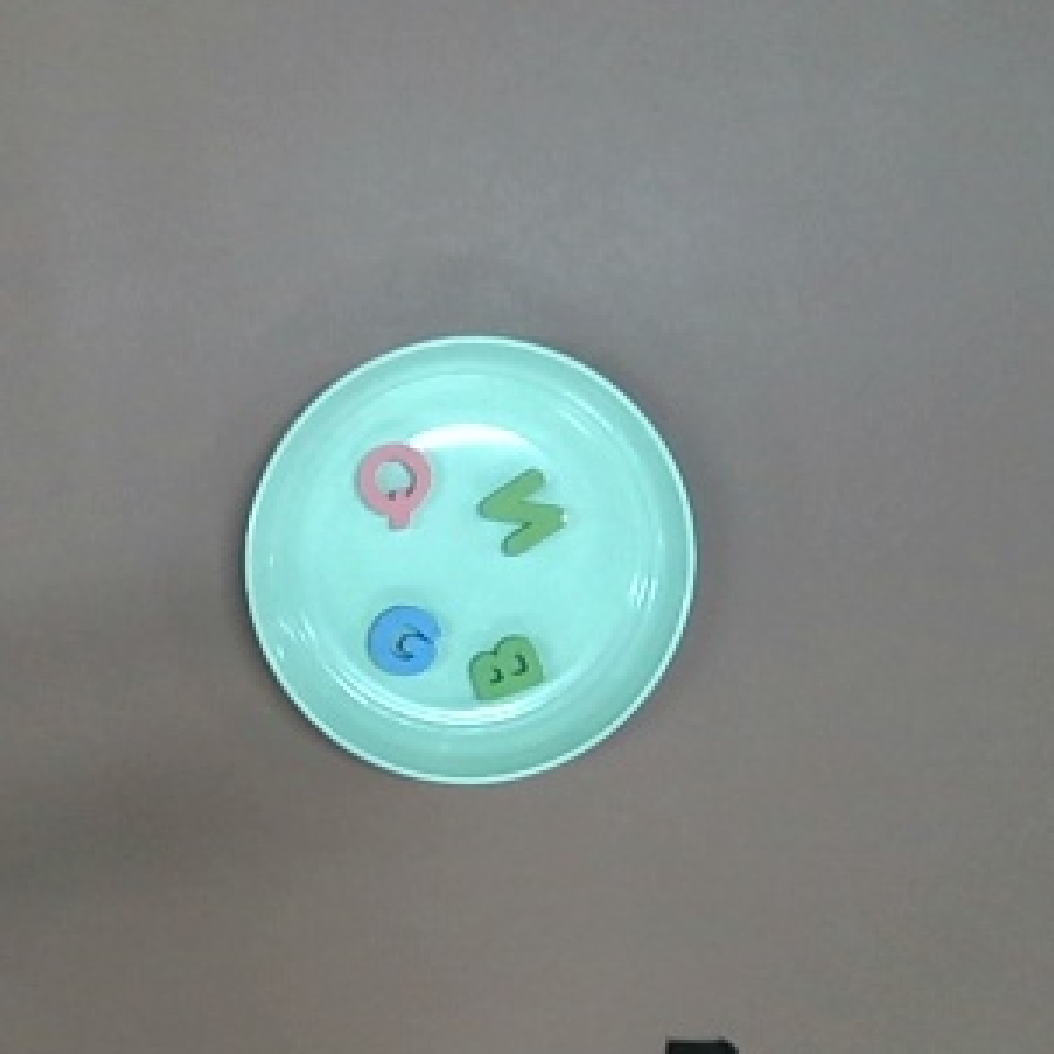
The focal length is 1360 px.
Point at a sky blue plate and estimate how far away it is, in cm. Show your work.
Pixel: (467, 534)
Edge pixels: (312, 718), (629, 401)
Size in pixels = sqrt((629 - 312)**2 + (718 - 401)**2) = 448 px
Real size ~ 19.7 cm
Depth = focal length * real size / size in pixels = 1360 * 19.7 / 448 = 59.8 cm
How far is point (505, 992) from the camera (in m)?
0.64
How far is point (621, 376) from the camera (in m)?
0.60
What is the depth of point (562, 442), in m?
0.61
